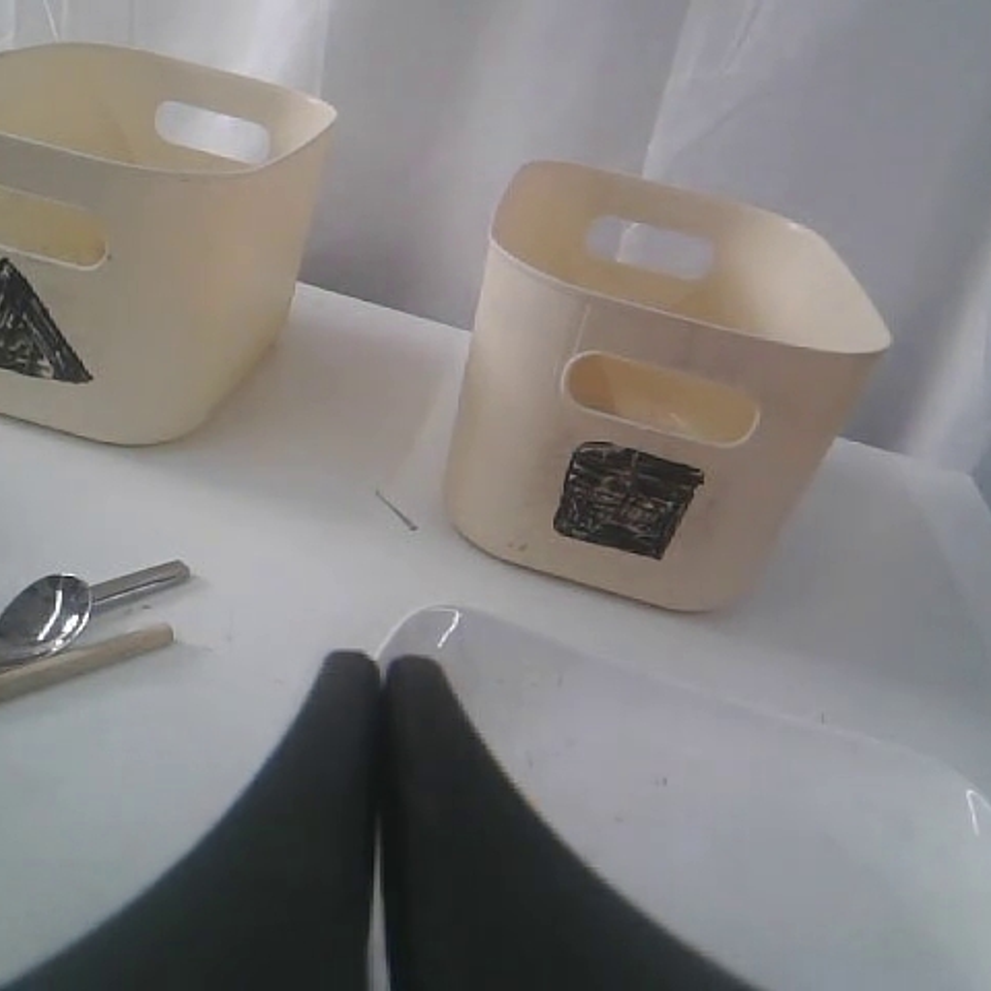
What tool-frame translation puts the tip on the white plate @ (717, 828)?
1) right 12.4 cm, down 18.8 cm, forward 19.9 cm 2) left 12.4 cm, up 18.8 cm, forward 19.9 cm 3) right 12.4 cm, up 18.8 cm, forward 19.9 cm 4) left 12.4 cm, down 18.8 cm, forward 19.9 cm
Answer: 1
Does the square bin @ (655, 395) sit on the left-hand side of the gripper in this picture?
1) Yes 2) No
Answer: 2
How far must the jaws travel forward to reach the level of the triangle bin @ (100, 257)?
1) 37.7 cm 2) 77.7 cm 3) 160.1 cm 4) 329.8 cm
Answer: 1
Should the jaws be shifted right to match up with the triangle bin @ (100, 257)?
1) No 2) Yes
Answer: 1
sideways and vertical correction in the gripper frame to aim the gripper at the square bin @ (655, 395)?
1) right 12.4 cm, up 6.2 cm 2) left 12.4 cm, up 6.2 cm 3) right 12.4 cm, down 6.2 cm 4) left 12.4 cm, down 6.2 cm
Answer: 3
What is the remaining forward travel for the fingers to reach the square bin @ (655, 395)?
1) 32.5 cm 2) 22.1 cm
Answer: 1
